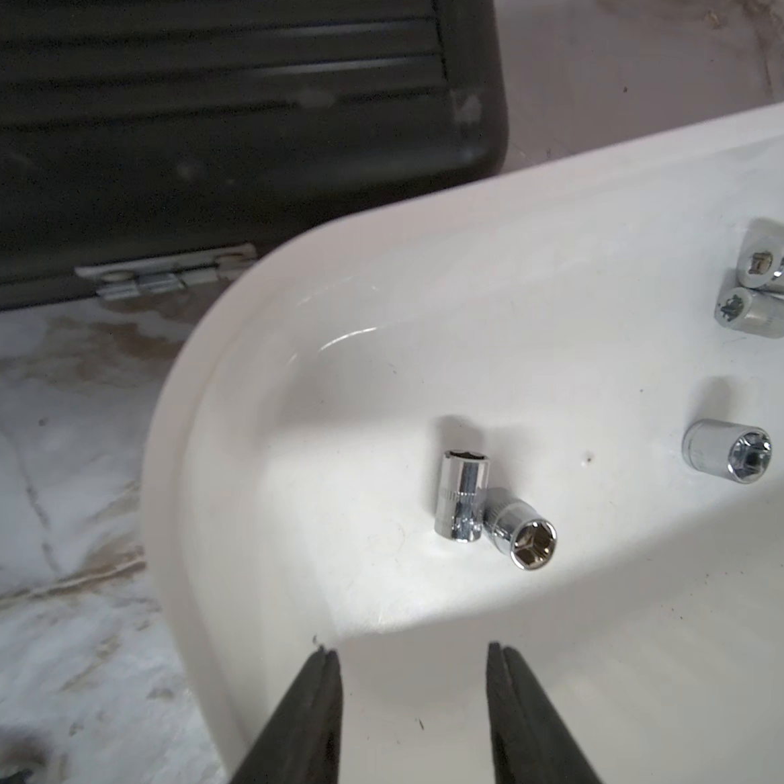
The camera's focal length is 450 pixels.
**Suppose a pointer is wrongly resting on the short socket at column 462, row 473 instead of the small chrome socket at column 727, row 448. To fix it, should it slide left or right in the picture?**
Right

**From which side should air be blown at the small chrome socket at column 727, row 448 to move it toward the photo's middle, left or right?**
Right

